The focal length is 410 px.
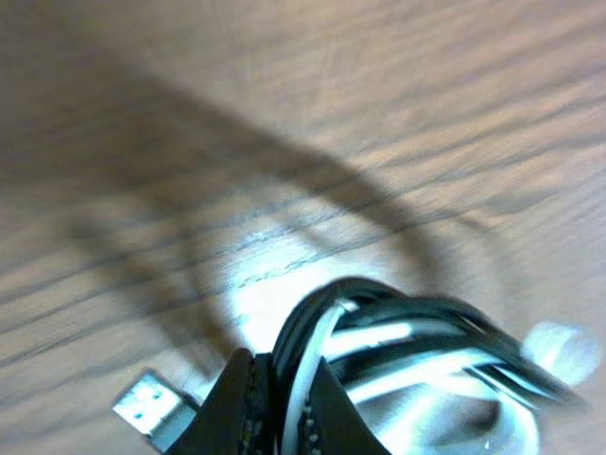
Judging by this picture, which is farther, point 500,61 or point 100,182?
point 500,61

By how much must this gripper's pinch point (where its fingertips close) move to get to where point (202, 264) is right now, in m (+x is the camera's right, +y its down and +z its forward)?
(-0.030, -0.020, 0.053)

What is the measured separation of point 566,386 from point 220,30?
23.7 cm

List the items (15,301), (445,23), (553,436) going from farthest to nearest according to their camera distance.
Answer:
(553,436)
(445,23)
(15,301)

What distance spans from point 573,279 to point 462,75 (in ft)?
0.38

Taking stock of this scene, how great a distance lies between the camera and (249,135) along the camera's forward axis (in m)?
0.14

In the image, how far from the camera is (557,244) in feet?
0.65

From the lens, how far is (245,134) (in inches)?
5.62

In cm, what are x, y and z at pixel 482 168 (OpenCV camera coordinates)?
(7.5, -2.5, 17.6)

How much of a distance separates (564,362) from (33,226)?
0.25 m

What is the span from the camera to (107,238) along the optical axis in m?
0.14

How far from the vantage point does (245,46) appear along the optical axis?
0.14 m

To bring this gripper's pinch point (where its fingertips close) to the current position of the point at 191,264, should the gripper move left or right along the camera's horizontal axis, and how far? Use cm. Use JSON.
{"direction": "left", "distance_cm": 3.4}

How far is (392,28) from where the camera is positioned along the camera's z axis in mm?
151

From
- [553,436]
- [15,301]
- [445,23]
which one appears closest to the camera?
[15,301]

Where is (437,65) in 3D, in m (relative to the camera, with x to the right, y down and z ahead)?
(0.051, -0.062, 0.160)

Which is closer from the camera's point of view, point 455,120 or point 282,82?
point 282,82

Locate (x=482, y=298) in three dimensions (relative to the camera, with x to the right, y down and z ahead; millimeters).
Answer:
(81, 32, 190)

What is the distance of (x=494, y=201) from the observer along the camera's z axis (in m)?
0.18

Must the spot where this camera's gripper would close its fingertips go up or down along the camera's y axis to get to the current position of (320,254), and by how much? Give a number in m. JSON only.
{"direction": "up", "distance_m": 0.023}

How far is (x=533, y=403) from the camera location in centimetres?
21.5

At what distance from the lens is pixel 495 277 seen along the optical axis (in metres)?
0.19

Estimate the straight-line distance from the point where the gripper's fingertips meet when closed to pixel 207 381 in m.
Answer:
0.07

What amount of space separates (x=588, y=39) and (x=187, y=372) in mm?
214

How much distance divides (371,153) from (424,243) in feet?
0.15
